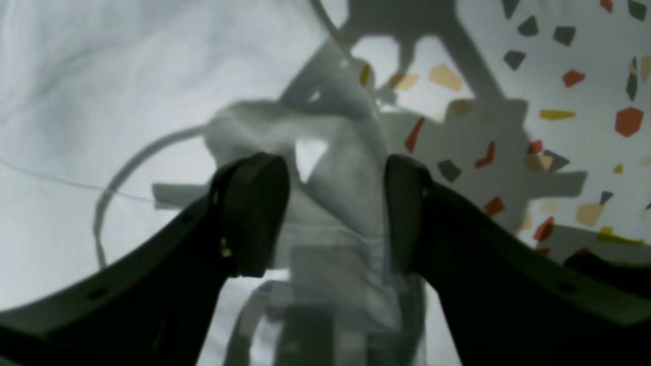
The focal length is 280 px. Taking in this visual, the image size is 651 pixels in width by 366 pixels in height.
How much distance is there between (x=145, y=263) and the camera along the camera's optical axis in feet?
0.202

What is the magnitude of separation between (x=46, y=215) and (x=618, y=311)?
0.717 feet

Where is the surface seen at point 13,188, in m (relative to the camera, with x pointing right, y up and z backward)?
(-0.159, -0.003, -0.139)

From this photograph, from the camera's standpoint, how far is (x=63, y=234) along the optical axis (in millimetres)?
148

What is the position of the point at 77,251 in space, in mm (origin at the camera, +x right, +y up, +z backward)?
(-136, -37, -150)

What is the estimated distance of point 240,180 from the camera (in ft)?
0.271

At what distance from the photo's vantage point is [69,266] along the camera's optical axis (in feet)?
0.499

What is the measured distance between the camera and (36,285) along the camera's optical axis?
15.3 centimetres

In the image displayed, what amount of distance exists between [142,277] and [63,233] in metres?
0.137

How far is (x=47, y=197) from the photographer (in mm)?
142

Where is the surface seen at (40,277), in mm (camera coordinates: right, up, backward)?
(-159, -52, -152)

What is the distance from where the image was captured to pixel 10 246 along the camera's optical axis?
0.481 ft

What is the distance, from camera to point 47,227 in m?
0.146

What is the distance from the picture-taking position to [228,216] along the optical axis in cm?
8.2

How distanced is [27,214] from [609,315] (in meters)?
0.225
